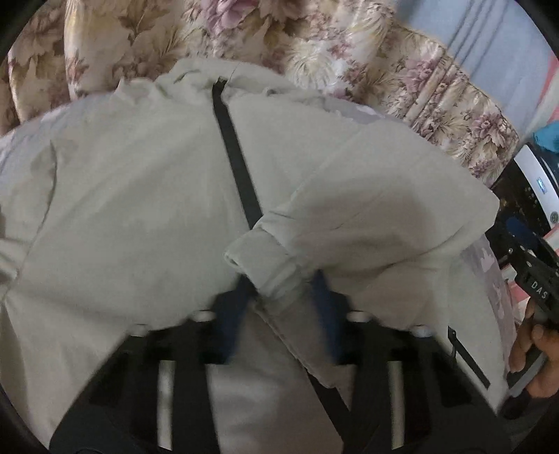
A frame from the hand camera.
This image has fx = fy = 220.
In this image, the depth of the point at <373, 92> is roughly 468 millimeters.
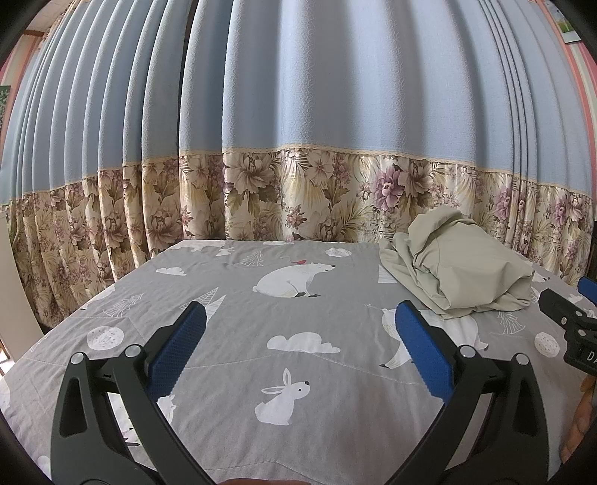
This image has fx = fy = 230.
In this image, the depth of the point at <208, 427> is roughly 127 millimeters.
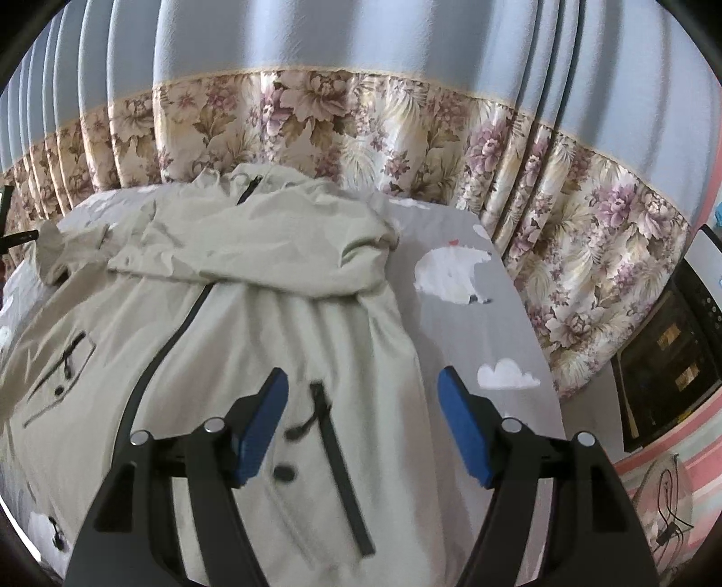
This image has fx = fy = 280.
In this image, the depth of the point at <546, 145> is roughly 413 millimeters.
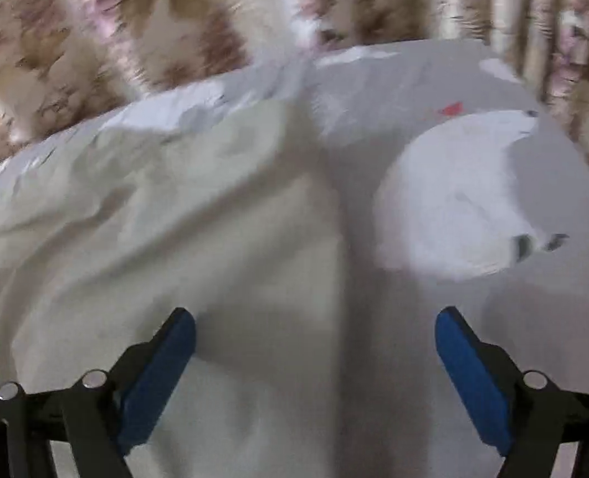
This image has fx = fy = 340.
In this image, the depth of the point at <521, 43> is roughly 301 millimeters.
